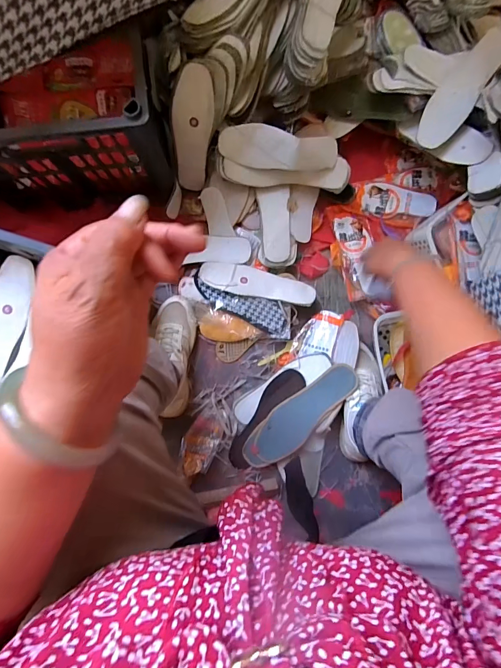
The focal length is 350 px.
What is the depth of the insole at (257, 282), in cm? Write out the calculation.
Edges: (199, 273), (316, 293)
Actual span ≈ 24.1 cm
Apparent span = √((316 − 199)² + (293 − 273)²) = 119 px
Depth = focal length × actual span ÷ apparent span = 350 × 24.1 ÷ 119 = 70.9 cm
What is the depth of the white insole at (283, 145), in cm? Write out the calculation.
Edges: (217, 142), (338, 154)
Actual span ≈ 21.8 cm
Apparent span = √((338 − 217)² + (154 − 142)²) = 122 px
Depth = focal length × actual span ÷ apparent span = 350 × 21.8 ÷ 122 = 62.5 cm
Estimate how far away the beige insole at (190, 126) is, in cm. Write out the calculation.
Edges: (192, 61), (192, 191)
Actual span ≈ 22.7 cm
Apparent span = 191 − 61 = 130 px
Depth = focal length × actual span ÷ apparent span = 350 × 22.7 ÷ 130 = 61.1 cm
